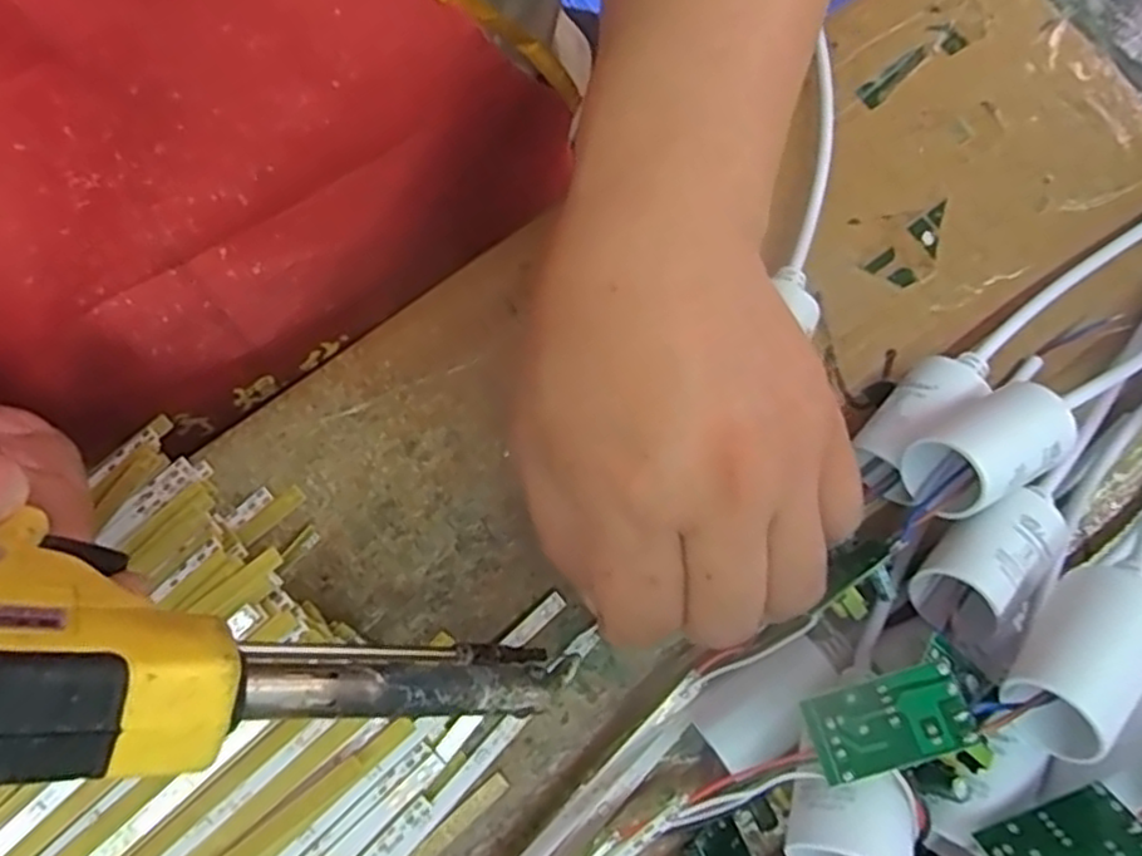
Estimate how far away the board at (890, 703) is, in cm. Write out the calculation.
Endpoints: (814, 752), (961, 687)
True size ≈ 4.0 cm
Size in pixels = √((961 − 814)² + (752 − 687)²) = 161 px
Focal length ≈ 810 px
Distance = focal length × true size / size in pixels = 810 × 4.0 / 161 = 20.1 cm
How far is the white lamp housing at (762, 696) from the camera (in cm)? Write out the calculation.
Endpoints: (700, 736), (853, 649)
True size ≈ 5.4 cm
Size in pixels = √((853 − 700)² + (736 − 649)²) = 176 px
Distance = focal length × true size / size in pixels = 810 × 5.4 / 176 = 24.9 cm
